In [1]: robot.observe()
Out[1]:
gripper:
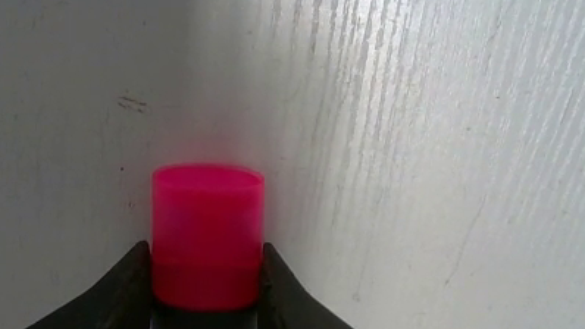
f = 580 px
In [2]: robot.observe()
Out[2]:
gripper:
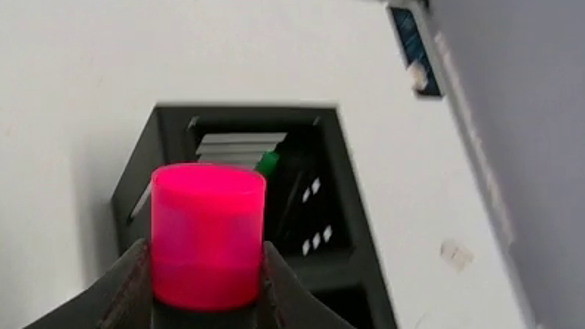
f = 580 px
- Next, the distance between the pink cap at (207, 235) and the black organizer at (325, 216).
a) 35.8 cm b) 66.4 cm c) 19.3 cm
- c) 19.3 cm
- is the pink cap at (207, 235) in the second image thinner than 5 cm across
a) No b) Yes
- b) Yes
